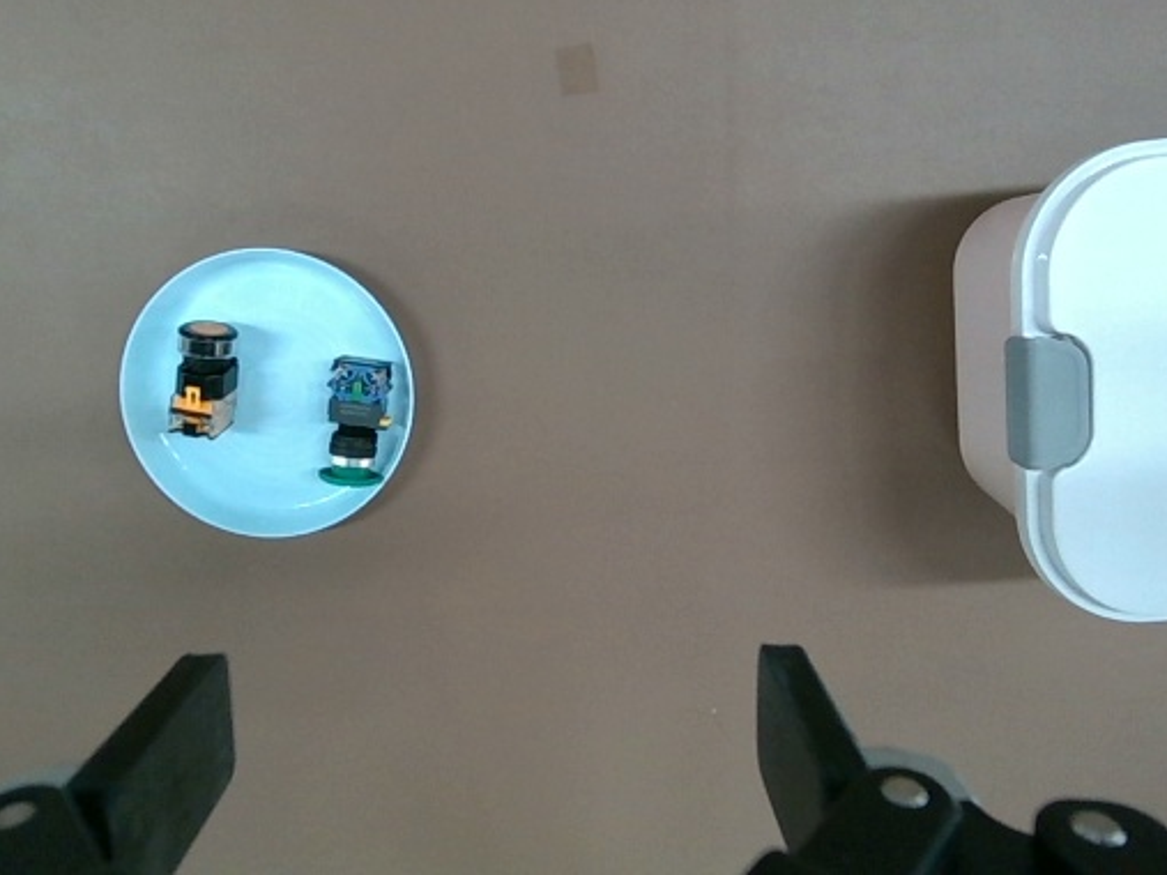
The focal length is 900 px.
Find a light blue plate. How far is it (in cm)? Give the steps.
Position in the image: (252, 482)
Opposite edges: (120, 393), (413, 393)
Apparent size = 413 − 120 = 293 px
Real size ≈ 18.5 cm
Depth = focal length × real size ÷ apparent size = 900 × 18.5 ÷ 293 = 56.8 cm
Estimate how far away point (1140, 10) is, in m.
0.548
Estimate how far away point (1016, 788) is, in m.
0.606
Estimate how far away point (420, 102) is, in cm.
55.6
